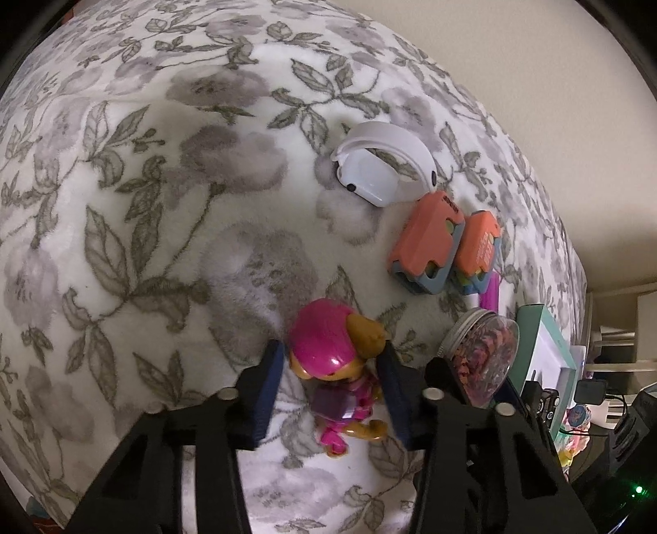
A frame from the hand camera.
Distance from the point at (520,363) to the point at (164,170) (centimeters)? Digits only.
30.7
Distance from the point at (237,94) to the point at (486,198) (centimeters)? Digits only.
23.5
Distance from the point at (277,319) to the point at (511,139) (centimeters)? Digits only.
41.1
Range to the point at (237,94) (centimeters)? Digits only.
13.1
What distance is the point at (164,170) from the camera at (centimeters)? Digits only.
11.2
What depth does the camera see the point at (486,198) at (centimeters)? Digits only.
20.3
